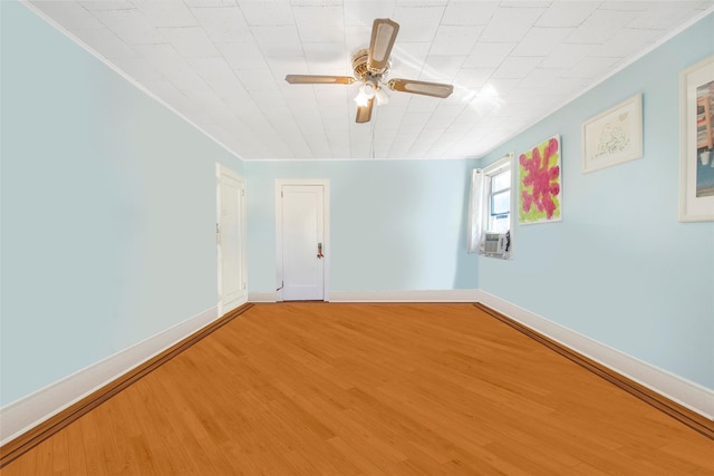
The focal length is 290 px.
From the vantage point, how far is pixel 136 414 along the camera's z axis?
190cm

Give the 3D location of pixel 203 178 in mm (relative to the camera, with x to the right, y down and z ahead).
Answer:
(-2030, -783, 3863)

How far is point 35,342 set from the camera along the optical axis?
69.7 inches

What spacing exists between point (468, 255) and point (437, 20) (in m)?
4.14

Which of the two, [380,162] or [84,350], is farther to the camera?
[380,162]

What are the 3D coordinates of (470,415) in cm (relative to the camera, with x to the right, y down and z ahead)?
(72, 113, 186)

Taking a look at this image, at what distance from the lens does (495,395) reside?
2105 millimetres

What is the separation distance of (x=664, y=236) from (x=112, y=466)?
372 centimetres

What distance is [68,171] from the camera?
2002mm

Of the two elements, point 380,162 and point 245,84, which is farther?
point 380,162

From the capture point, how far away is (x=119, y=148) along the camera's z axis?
8.09 ft

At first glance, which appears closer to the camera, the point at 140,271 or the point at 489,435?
the point at 489,435

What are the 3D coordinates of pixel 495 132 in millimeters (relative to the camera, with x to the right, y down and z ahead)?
(1880, -1435, 3951)

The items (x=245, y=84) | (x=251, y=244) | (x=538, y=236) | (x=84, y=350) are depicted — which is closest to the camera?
(x=84, y=350)

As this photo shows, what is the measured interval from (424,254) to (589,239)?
2.71m

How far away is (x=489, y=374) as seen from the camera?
96.3 inches

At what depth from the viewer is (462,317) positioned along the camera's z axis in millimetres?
4273

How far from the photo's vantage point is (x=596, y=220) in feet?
9.03

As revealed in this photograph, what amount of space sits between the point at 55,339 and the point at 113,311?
0.48 metres

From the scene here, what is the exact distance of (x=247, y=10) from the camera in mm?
1799

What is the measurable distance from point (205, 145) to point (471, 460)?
14.2 feet

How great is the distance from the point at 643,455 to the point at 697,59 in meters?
2.46

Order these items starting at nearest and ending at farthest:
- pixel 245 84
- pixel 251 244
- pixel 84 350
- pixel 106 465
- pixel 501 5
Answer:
pixel 106 465, pixel 501 5, pixel 84 350, pixel 245 84, pixel 251 244
